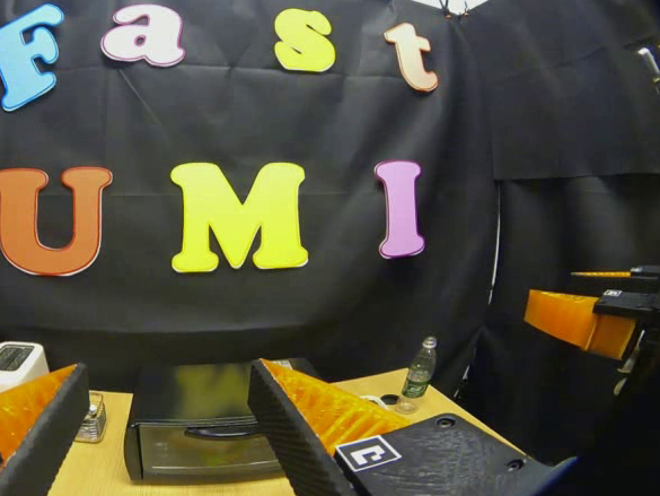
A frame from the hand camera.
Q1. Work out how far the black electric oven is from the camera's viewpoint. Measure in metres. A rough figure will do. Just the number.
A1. 0.39

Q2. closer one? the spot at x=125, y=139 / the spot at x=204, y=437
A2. spot at x=204, y=437

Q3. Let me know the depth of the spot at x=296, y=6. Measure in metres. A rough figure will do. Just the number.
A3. 0.84

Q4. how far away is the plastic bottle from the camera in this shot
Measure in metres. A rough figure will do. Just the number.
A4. 0.70

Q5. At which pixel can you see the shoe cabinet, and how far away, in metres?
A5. No shoe cabinet in view.

